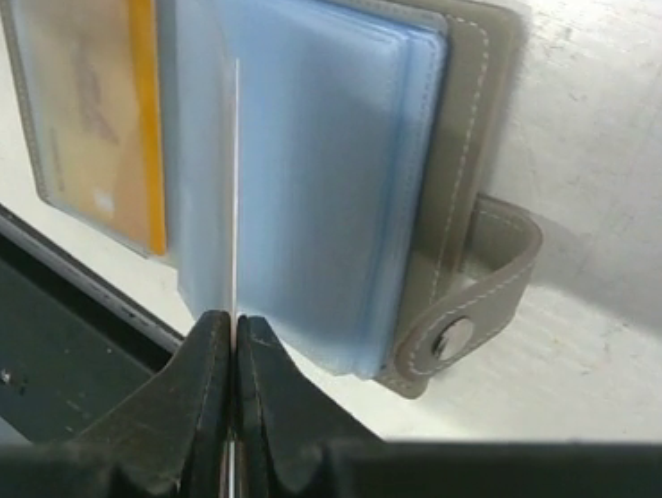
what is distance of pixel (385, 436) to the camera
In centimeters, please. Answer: The depth is 22.3 cm.
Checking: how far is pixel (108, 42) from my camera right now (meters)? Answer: It's roughly 0.193 m from the lens.
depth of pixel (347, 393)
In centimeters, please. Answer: Pixel (347, 393) sits about 22.2 cm away.
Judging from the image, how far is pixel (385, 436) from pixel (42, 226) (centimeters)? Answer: 15.6 cm
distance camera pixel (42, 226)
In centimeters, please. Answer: Around 27.1 cm.
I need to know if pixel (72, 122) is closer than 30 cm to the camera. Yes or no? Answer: yes
